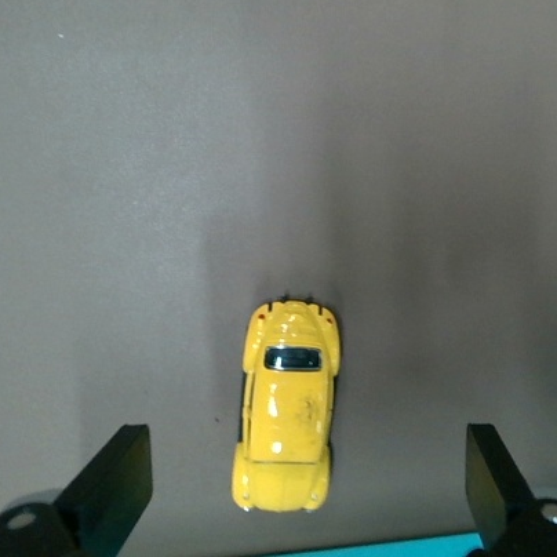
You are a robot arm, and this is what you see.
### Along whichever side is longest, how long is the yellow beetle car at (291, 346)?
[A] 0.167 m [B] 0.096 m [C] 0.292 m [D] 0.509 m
B

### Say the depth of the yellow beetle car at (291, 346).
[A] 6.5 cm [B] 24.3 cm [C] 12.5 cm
B

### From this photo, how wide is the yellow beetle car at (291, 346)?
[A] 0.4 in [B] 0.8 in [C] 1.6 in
C

